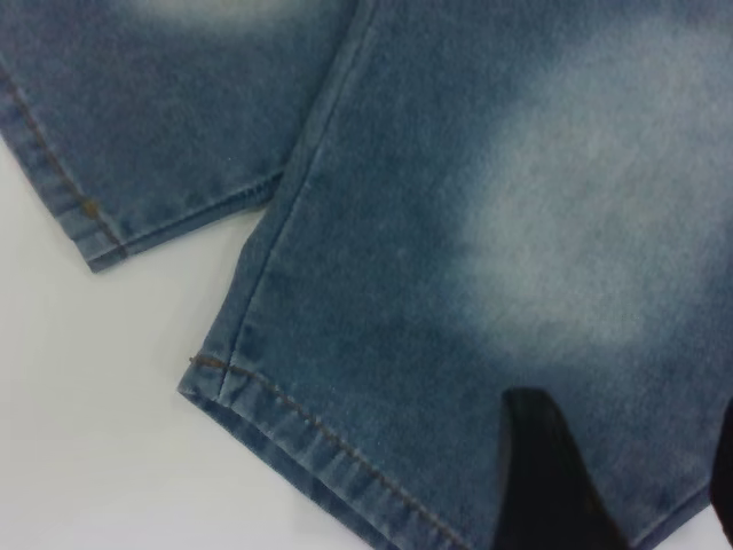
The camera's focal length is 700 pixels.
[request] Depth estimate for pixel (591, 134), please.
[reply] 28.3 cm
[request] Depth estimate for pixel (615, 170), please.
[reply] 28.1 cm
[request] Depth estimate for pixel (282, 524), please.
[reply] 28.5 cm
[request] Depth estimate for pixel (554, 30), please.
[reply] 28.5 cm
[request] Depth estimate for pixel (119, 171), please.
[reply] 29.6 cm
[request] Depth estimate for pixel (343, 261), please.
[reply] 28.2 cm
[request] What's the depth of pixel (657, 279) in this frame?
[reply] 27.7 cm
